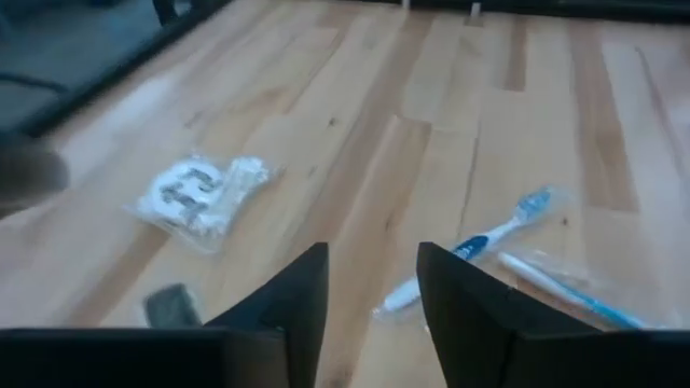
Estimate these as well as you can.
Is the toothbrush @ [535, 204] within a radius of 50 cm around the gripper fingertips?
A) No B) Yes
B
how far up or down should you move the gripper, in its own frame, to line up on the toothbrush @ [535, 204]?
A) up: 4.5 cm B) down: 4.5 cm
B
